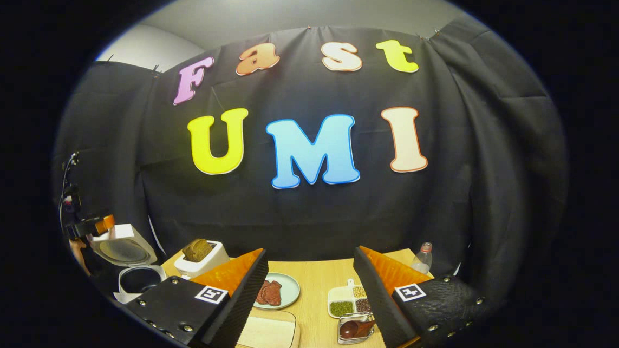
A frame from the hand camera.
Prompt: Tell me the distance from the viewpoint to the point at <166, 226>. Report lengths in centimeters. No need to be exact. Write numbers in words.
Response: sixty-one centimetres

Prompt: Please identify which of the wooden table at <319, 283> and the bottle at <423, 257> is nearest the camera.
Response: the bottle

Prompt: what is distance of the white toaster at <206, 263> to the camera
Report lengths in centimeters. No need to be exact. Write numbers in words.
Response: forty centimetres

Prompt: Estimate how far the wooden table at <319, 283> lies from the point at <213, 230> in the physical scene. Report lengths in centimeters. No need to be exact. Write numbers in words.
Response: fifty-three centimetres

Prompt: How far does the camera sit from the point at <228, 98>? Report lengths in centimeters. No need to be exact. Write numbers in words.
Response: sixty-five centimetres

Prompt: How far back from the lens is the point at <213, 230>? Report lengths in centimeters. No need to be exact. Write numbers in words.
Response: sixty-seven centimetres

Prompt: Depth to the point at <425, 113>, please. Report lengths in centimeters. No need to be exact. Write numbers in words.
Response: sixty-three centimetres

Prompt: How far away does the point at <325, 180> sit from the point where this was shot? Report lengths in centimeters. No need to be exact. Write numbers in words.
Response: sixty-four centimetres

